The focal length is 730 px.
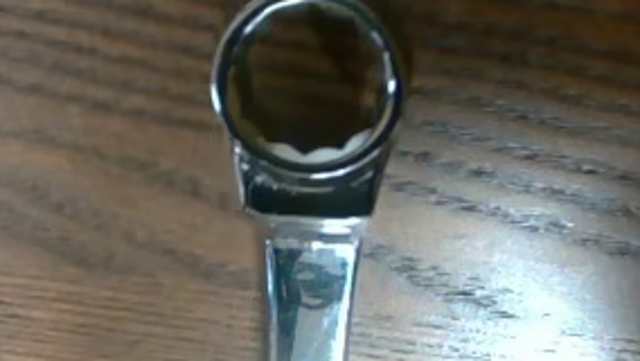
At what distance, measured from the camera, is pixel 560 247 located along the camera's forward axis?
90 mm

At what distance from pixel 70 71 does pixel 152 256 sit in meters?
0.026

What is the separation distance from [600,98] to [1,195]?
7.3 cm

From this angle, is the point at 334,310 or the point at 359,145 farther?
the point at 334,310

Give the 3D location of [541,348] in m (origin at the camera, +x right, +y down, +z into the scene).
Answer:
(0.030, 0.023, 0.098)

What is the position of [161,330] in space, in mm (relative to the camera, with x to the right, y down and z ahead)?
(-22, 21, 102)

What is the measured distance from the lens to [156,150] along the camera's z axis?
88 mm

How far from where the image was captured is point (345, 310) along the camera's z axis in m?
0.092

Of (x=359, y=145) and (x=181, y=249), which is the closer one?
(x=359, y=145)

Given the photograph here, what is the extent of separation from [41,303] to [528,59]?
0.233 ft

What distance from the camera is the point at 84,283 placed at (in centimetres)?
9.9

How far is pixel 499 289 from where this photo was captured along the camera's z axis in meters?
0.094

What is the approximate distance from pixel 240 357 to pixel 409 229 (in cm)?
3.2

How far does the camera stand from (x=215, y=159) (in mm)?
88

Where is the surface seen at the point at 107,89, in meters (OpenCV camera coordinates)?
(-0.024, -0.010, 0.085)

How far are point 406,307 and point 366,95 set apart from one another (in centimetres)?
3.0

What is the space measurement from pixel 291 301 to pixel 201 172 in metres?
0.019

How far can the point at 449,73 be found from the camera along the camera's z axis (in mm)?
80

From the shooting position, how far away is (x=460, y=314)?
3.78 inches

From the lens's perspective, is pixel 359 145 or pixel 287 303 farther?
pixel 287 303

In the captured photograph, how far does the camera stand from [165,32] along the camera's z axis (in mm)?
81
